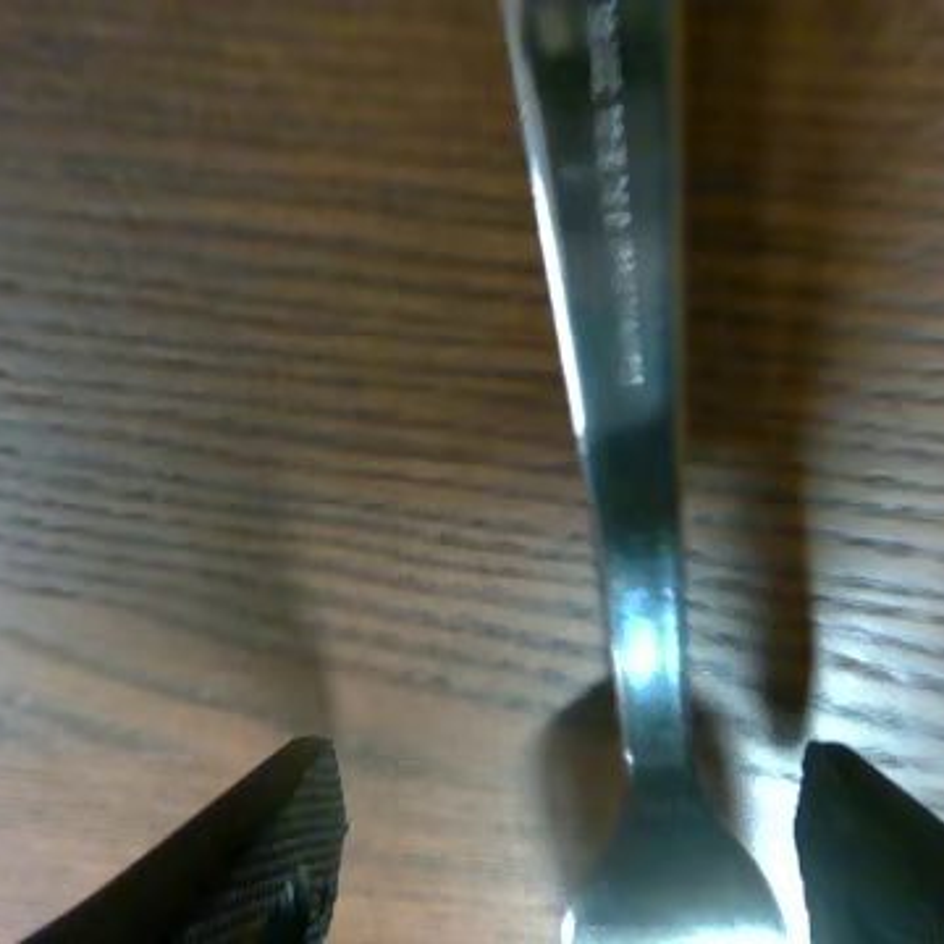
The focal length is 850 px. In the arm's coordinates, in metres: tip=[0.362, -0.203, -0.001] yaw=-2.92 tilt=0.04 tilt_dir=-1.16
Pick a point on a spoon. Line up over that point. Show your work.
Spoon: pixel (675, 890)
Where the gripper would land: (558, 734)
Offset right in the picture ≈ 0.015 m
Offset up in the picture ≈ -0.019 m
Picture right, in the arm's axes = (cos(yaw), sin(yaw)) = (cos(-2.92), sin(-2.92)) = (-0.976, -0.220)
Picture up, in the arm's axes = (-sin(yaw), cos(yaw)) = (0.220, -0.976)
Move = offset right · picture right + offset up · picture up = 0.015 · (-0.976, -0.220) + (-0.019) · (0.220, -0.976) = (-0.019, 0.015) m
Target = tip + move = (0.362, -0.203) + (-0.019, 0.015) = (0.343, -0.188) m
Length of the move = √((-0.019)² + 0.015²) = 0.024 m
Lined up to begin with (within 0.02 m)? 0.024 ≥ 0.02, so no
